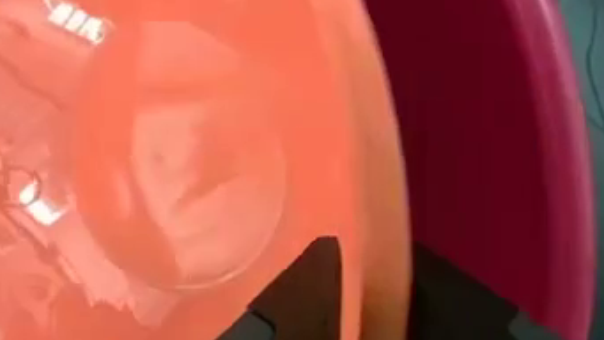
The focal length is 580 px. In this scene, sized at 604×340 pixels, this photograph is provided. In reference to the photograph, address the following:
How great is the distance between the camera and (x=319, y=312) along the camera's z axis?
74 mm

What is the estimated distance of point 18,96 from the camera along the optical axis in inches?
6.07

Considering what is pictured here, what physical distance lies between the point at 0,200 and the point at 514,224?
13.3cm

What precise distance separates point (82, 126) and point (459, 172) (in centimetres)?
9.7

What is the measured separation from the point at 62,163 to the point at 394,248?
0.106 m

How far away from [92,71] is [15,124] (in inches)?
1.09

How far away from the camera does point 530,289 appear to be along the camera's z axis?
12.1 centimetres

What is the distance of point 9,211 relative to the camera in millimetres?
157

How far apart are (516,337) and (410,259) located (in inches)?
0.77

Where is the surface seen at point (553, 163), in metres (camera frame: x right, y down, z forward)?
(0.050, -0.001, 0.113)

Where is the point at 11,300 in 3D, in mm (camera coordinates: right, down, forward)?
(-79, 35, 156)

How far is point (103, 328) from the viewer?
0.497ft

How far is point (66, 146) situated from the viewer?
0.501 feet

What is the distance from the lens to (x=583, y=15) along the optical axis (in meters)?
0.209

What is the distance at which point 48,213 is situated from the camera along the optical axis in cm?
15.5

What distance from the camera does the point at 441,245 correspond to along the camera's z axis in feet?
0.461

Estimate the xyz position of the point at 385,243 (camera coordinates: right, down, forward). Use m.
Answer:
(0.012, 0.010, 0.081)
